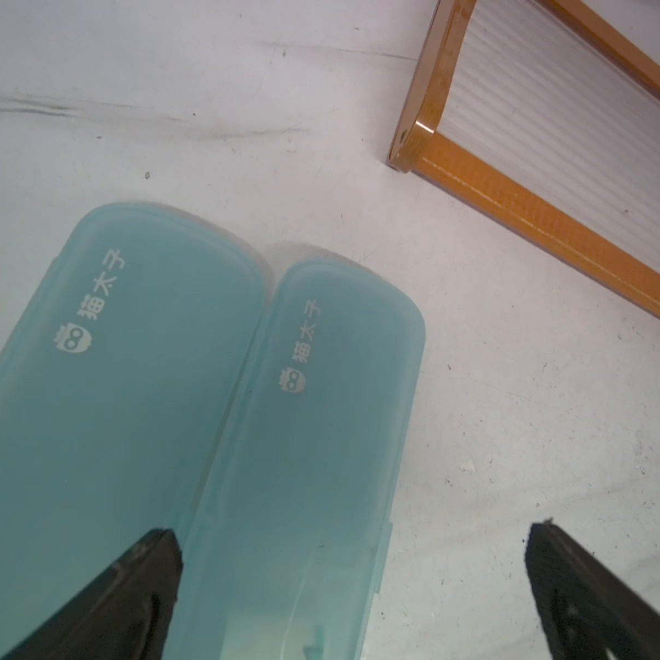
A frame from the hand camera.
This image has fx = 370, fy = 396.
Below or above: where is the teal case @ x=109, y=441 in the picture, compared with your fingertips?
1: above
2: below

1

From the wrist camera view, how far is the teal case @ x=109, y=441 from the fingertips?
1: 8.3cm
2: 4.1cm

1

